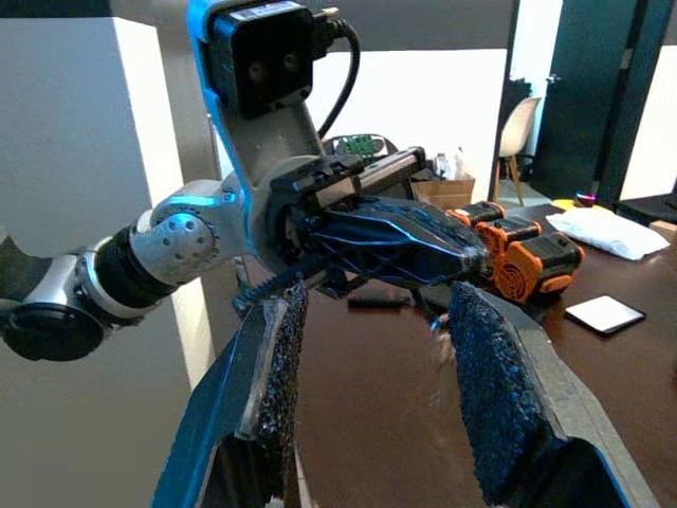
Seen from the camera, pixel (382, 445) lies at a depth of 0.371 metres.
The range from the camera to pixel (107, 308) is 0.276 metres.
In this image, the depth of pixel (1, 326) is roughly 0.273 metres.
